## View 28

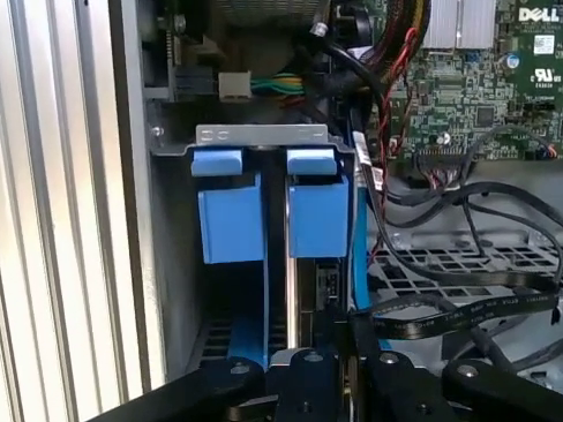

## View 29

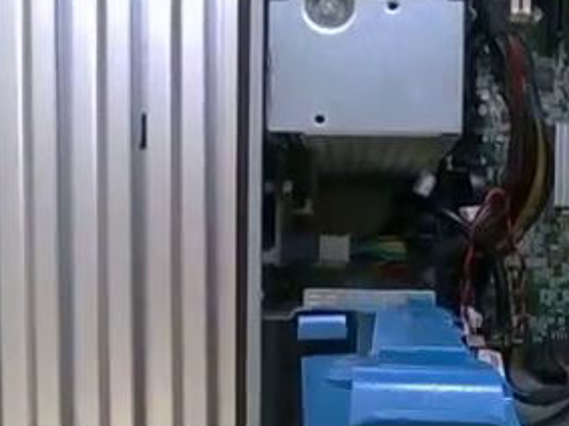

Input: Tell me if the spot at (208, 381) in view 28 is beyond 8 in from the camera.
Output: No.
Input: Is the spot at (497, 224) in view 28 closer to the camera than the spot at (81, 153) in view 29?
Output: Yes.
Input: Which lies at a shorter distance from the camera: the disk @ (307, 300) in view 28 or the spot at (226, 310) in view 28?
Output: The disk @ (307, 300) in view 28.
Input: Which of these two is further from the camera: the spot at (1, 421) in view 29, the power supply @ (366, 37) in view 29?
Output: The spot at (1, 421) in view 29.
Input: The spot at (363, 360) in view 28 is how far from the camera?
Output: 4.5 in.
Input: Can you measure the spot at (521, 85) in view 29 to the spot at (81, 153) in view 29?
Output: 9.0 in.
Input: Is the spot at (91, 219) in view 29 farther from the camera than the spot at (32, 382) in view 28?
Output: Yes.
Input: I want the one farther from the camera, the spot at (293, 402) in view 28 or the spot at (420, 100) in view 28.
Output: The spot at (420, 100) in view 28.
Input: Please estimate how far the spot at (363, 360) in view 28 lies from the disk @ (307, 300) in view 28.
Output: 2.3 in.
